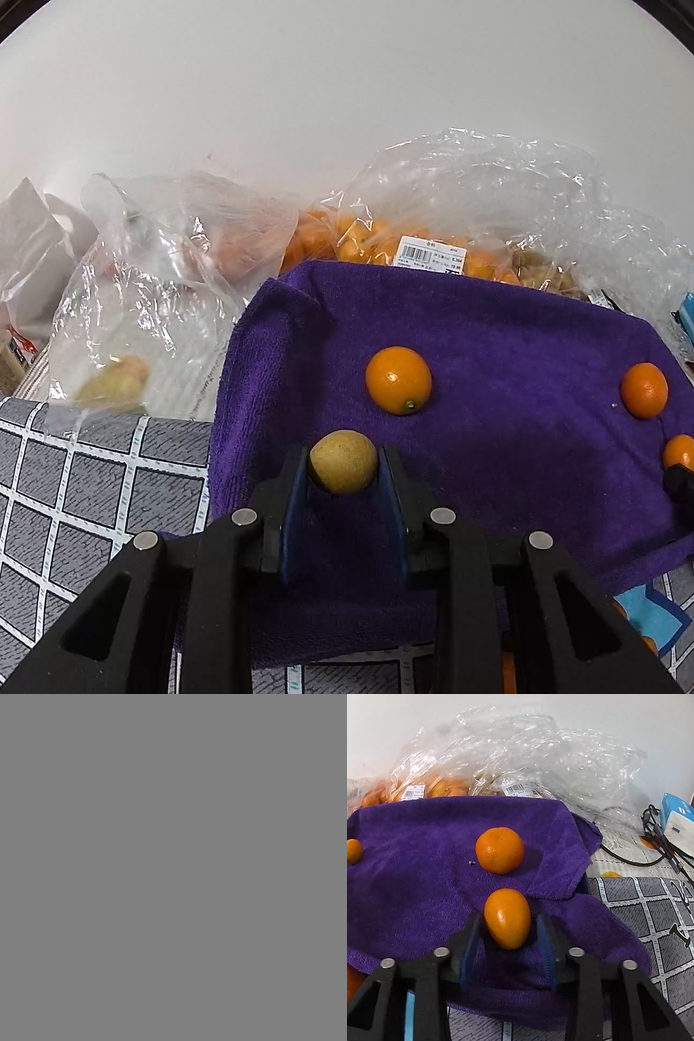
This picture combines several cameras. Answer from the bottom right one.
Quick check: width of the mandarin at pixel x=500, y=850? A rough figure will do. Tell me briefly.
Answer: 42 mm, roughly.
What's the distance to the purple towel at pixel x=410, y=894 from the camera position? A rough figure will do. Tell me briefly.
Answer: Close to 150 mm.
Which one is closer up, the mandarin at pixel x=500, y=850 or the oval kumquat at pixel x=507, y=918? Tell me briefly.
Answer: It's the oval kumquat.
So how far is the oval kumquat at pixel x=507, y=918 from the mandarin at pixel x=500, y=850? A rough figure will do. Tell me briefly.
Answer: approx 61 mm
